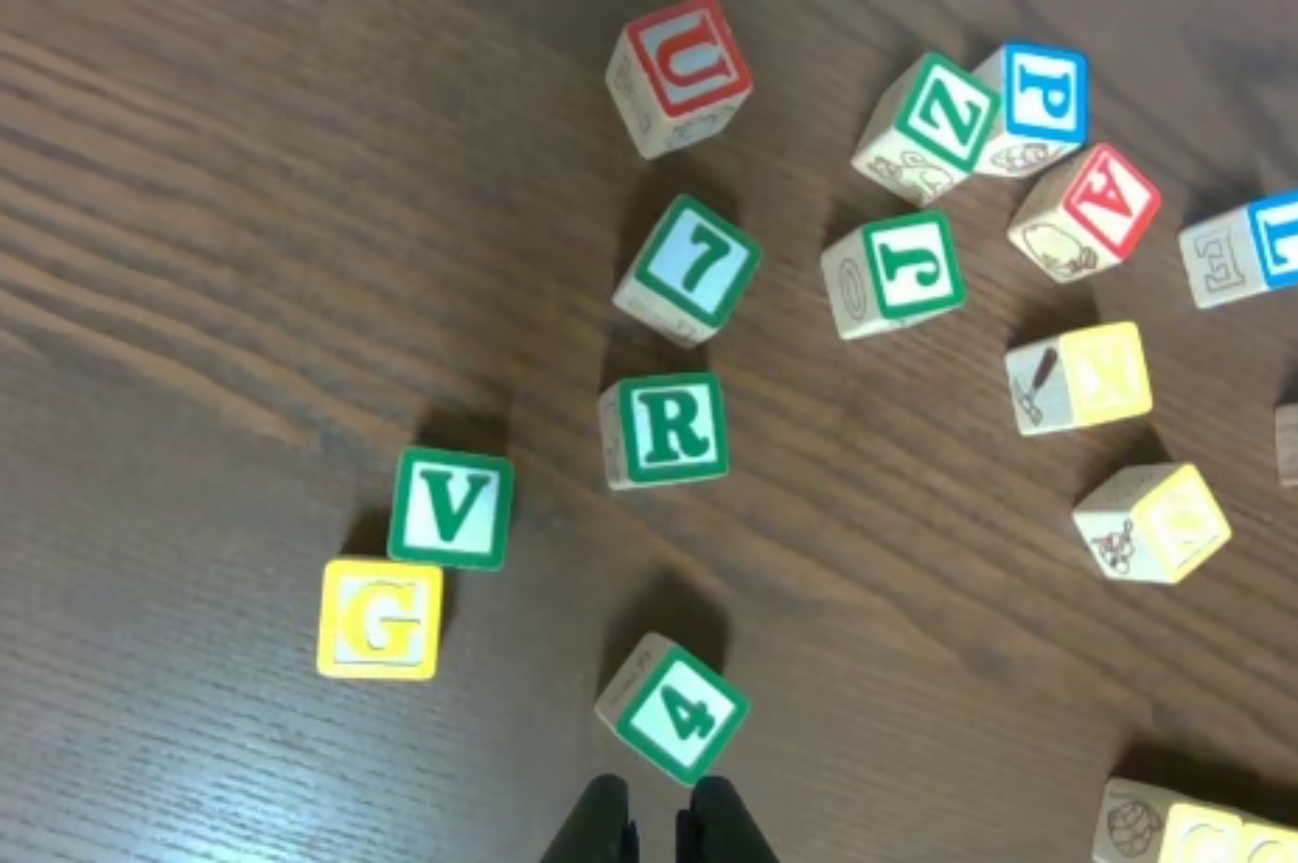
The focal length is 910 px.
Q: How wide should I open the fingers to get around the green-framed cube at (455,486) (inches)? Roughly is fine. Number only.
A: 1
